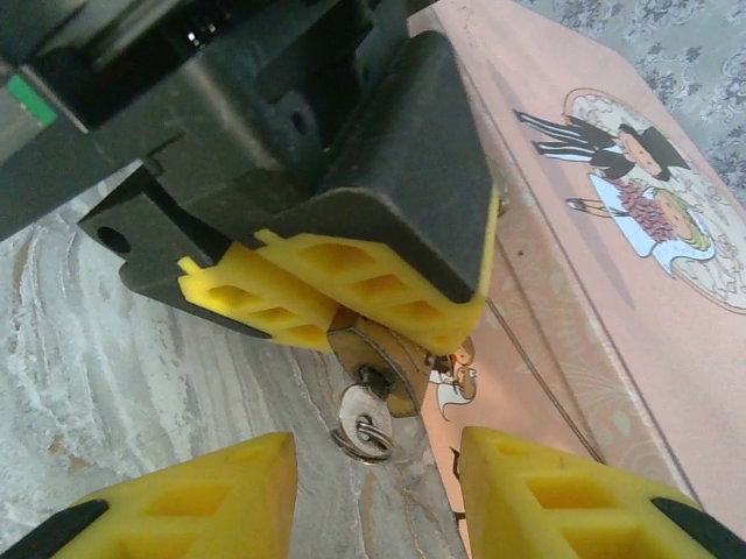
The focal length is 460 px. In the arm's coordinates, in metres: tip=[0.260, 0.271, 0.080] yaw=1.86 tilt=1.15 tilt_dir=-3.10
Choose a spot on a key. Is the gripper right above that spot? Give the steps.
Key: at (364, 422)
Going straight down, the gripper lands at: (365, 460)
Gap right in the image ≈ -0.001 m
Gap up in the image ≈ 0.007 m
Image right, in the arm's axes = (cos(yaw), sin(yaw)) = (cos(1.86), sin(1.86)) = (-0.285, 0.958)
Image up, in the arm's axes = (-sin(yaw), cos(yaw)) = (-0.958, -0.285)
Move = gap right × image right + gap up × image up = -0.001 × (-0.285, 0.958) + 0.007 × (-0.958, -0.285) = (-0.006, -0.003) m
New position = tip + move = (0.260, 0.271) + (-0.006, -0.003) = (0.254, 0.268) m
Distance to move = √((-0.006)² + (-0.003)²) = 0.007 m
Lined up (within 0.02 m)? 0.007 < 0.02, so yes
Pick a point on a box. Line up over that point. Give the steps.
Box: at (606, 303)
Going straight down, the gripper lands at: (365, 460)
Gap right in the image ≈ 0.059 m
Gap up in the image ≈ 0.040 m
Image right, in the arm's axes = (cos(yaw), sin(yaw)) = (cos(1.86), sin(1.86)) = (-0.285, 0.958)
Image up, in the arm's axes = (-sin(yaw), cos(yaw)) = (-0.958, -0.285)
Move = gap right × image right + gap up × image up = 0.059 × (-0.285, 0.958) + 0.040 × (-0.958, -0.285) = (-0.055, 0.045) m
New position = tip + move = (0.260, 0.271) + (-0.055, 0.045) = (0.205, 0.316) m
Distance to move = √((-0.055)² + 0.045²) = 0.071 m
Lined up already (within 0.02 m)? 0.071 ≥ 0.02, so no
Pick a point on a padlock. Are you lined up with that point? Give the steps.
Padlock: at (391, 361)
Going straight down, the gripper lands at: (365, 460)
Gap right in the image ≈ 0.000 m
Gap up in the image ≈ 0.017 m
Image right, in the arm's axes = (cos(yaw), sin(yaw)) = (cos(1.86), sin(1.86)) = (-0.285, 0.958)
Image up, in the arm's axes = (-sin(yaw), cos(yaw)) = (-0.958, -0.285)
Move = gap right × image right + gap up × image up = 0.000 × (-0.285, 0.958) + 0.017 × (-0.958, -0.285) = (-0.016, -0.005) m
New position = tip + move = (0.260, 0.271) + (-0.016, -0.005) = (0.244, 0.266) m
Distance to move = √((-0.016)² + (-0.005)²) = 0.017 m
Lined up (within 0.02 m)? 0.017 < 0.02, so yes
